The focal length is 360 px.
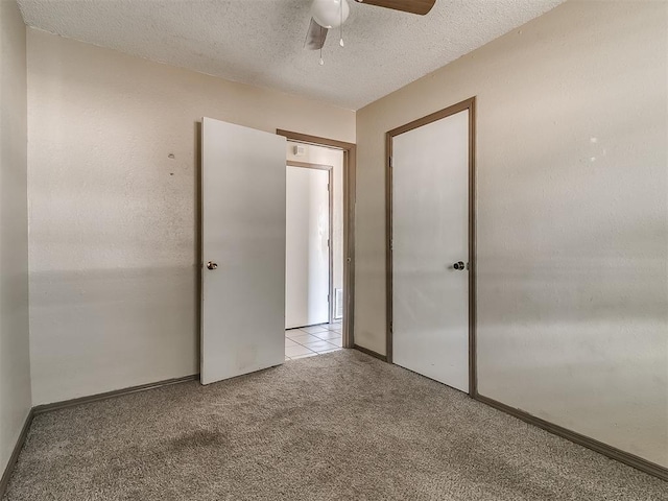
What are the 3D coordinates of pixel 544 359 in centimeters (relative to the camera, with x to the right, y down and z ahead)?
(124, 64, 211)

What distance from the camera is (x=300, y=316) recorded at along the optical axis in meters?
4.48

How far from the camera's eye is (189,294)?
2781 millimetres

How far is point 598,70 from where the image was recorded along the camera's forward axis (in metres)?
1.87

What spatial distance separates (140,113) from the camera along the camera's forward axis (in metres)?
2.57

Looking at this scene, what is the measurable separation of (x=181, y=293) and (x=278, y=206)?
1047mm

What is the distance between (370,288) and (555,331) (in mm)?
1702

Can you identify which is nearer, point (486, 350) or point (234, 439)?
point (234, 439)

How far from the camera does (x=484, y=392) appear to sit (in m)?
2.44

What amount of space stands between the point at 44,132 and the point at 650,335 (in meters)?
3.55

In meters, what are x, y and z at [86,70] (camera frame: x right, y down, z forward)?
(-1.64, -1.19, 2.38)

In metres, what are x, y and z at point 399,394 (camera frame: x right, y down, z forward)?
(0.47, 1.03, 2.56)

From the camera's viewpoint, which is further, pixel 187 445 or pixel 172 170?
pixel 172 170

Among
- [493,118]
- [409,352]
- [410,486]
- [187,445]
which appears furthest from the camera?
[409,352]

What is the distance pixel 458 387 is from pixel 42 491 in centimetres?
242

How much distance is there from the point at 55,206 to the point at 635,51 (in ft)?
11.0

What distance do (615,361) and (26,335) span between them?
3.28 m

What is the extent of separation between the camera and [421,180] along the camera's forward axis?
293 centimetres

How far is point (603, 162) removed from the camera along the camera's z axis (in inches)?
73.0

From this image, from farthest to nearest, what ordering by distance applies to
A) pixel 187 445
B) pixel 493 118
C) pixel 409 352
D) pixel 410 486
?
pixel 409 352 → pixel 493 118 → pixel 187 445 → pixel 410 486

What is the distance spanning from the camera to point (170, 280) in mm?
2695

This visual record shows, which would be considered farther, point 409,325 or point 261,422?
point 409,325

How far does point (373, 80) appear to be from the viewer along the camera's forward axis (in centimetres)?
296
